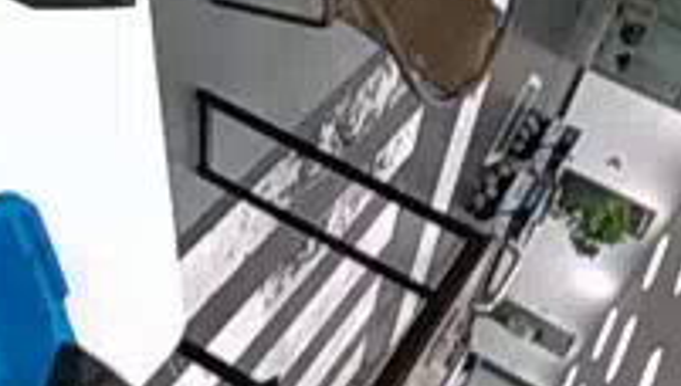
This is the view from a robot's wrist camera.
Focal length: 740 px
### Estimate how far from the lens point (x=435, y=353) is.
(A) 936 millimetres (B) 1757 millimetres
(B)

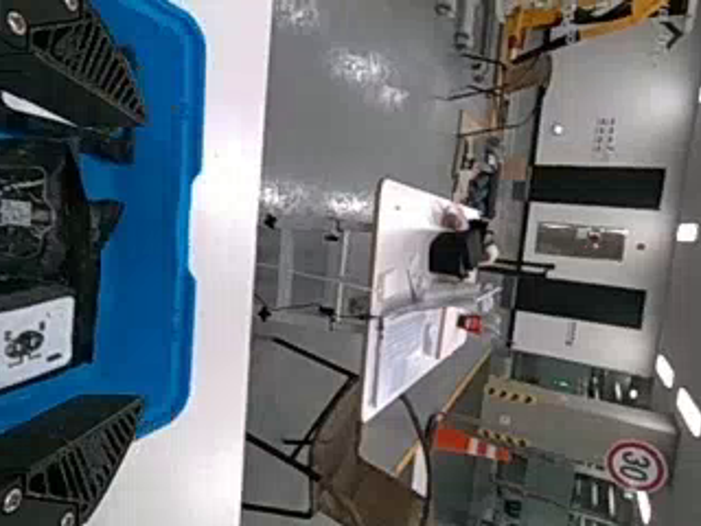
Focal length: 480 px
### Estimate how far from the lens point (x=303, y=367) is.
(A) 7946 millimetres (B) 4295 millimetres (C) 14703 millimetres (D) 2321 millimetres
(D)

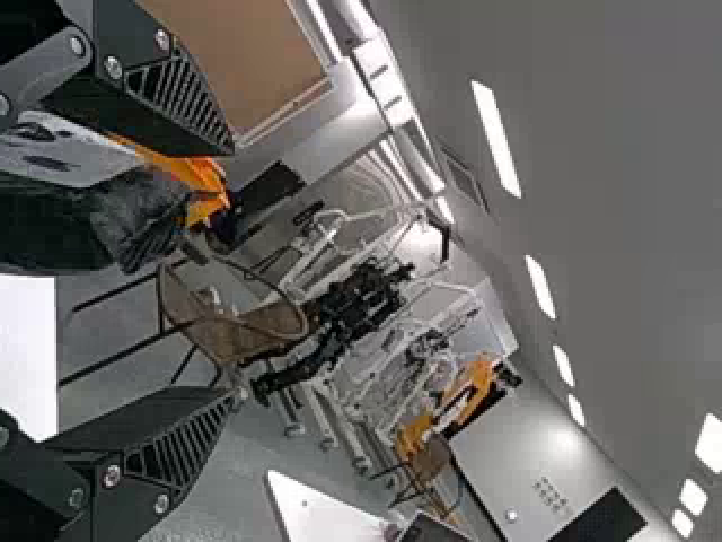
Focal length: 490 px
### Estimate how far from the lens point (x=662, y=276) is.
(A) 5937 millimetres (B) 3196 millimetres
(B)

